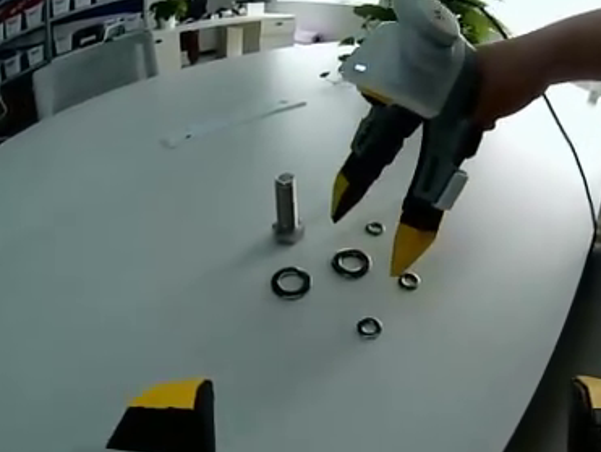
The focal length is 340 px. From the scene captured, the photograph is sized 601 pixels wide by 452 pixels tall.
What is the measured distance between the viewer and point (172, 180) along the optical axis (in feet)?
1.46

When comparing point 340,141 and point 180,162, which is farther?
point 340,141

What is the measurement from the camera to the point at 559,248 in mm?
313

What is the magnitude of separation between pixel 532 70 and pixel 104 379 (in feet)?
1.31

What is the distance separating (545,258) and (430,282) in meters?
0.15

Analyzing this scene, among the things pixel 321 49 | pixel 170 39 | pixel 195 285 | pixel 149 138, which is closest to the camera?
pixel 195 285

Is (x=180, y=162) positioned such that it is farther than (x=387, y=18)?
No

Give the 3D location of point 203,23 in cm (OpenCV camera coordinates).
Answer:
(-105.0, -192.3, 283.4)

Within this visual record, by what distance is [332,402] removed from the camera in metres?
0.21

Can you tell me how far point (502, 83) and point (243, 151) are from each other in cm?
38.1

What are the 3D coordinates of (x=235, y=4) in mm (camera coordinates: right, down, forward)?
(-989, -2783, 3683)

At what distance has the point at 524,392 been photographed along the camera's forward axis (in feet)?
0.63

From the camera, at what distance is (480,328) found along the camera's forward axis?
0.24 m

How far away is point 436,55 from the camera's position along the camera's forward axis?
0.574ft

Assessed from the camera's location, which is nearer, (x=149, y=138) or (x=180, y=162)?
(x=180, y=162)

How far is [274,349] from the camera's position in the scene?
24.7cm

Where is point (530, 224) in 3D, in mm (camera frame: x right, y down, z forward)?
(279, -4, 352)

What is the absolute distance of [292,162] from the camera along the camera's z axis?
1.541ft

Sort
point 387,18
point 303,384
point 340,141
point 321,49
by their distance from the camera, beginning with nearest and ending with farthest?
point 303,384, point 340,141, point 387,18, point 321,49

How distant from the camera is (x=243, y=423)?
200 millimetres

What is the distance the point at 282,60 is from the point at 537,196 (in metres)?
0.93

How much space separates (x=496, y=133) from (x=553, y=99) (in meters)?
0.65

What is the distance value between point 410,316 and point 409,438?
10.5cm
